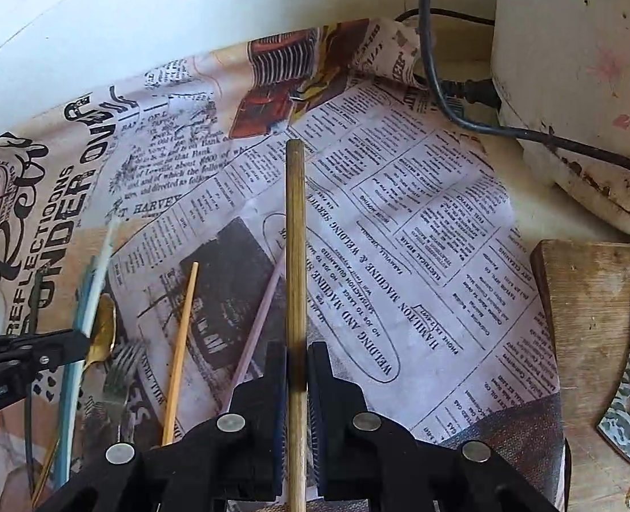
Operator: Please tell me the depth of point (199,431) as seen from the camera.
Robot: Around 3 in.
Operator: What's the depth to point (49,182)?
Robot: Around 13 in.
Operator: Of the two, point (11,450) and point (145,53), which is closest to the camera?
Robot: Point (11,450).
